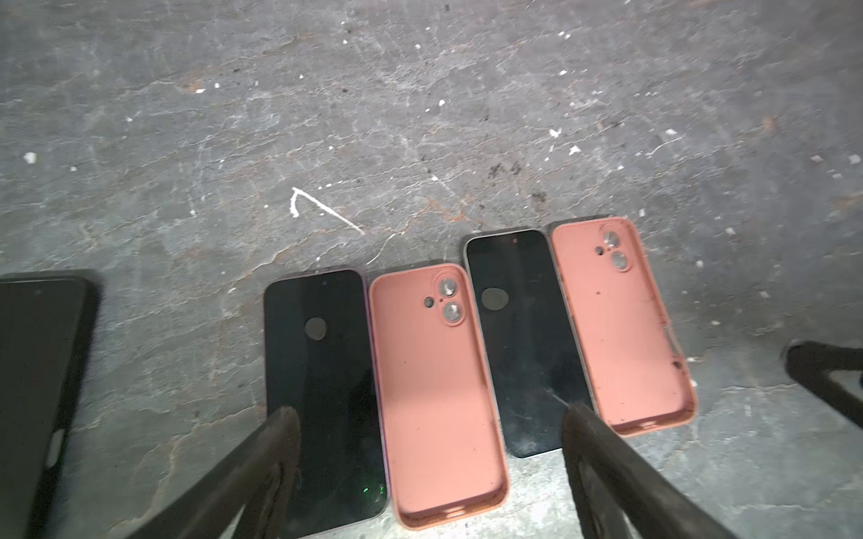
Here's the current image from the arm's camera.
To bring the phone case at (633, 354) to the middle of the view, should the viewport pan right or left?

right

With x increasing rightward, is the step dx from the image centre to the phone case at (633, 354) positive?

yes

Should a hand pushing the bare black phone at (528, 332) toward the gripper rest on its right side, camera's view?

yes

